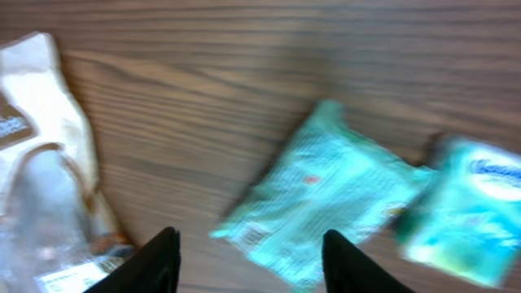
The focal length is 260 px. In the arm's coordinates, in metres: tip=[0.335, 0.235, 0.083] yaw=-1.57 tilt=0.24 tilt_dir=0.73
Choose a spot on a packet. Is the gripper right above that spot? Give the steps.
Packet: pixel (339, 185)
Spot straight below the gripper: (274, 181)
Gap right in the image ≈ 0.034 m
Gap up in the image ≈ 0.001 m
Image right, in the arm's axes = (cos(yaw), sin(yaw)) = (cos(-1.57), sin(-1.57)) = (0.001, -1.000)
Image up, in the arm's axes = (-sin(yaw), cos(yaw)) = (1.000, 0.001)
Move = gap right · image right + gap up · image up = 0.034 · (0.001, -1.000) + 0.001 · (1.000, 0.001) = (0.001, -0.034) m
Goal = tip + move = (0.335, 0.235) + (0.001, -0.034) = (0.336, 0.201) m
Distance to move = √(0.001² + (-0.034)²) = 0.034 m
Lined up (within 0.02 m)? 0.034 ≥ 0.02, so no
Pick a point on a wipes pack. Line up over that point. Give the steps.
Wipes pack: pixel (460, 230)
Spot straight below the gripper: (274, 181)
Gap right in the image ≈ 0.101 m
Gap up in the image ≈ -0.022 m
Image right, in the arm's axes = (cos(yaw), sin(yaw)) = (cos(-1.57), sin(-1.57)) = (0.001, -1.000)
Image up, in the arm's axes = (-sin(yaw), cos(yaw)) = (1.000, 0.001)
Move = gap right · image right + gap up · image up = 0.101 · (0.001, -1.000) + (-0.022) · (1.000, 0.001) = (-0.022, -0.101) m
Goal = tip + move = (0.335, 0.235) + (-0.022, -0.101) = (0.313, 0.134) m
Distance to move = √((-0.022)² + (-0.101)²) = 0.103 m
Lined up to begin with (within 0.02 m)? 0.103 ≥ 0.02, so no
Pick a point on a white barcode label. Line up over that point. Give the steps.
White barcode label: pixel (73, 280)
Spot straight below the gripper: (274, 181)
Gap right in the image ≈ -0.148 m
Gap up in the image ≈ -0.089 m
Image right, in the arm's axes = (cos(yaw), sin(yaw)) = (cos(-1.57), sin(-1.57)) = (0.001, -1.000)
Image up, in the arm's axes = (-sin(yaw), cos(yaw)) = (1.000, 0.001)
Move = gap right · image right + gap up · image up = -0.148 · (0.001, -1.000) + (-0.089) · (1.000, 0.001) = (-0.089, 0.148) m
Goal = tip + move = (0.335, 0.235) + (-0.089, 0.148) = (0.246, 0.383) m
Distance to move = √((-0.089)² + 0.148²) = 0.173 m
Lined up to begin with (within 0.02 m)? 0.173 ≥ 0.02, so no
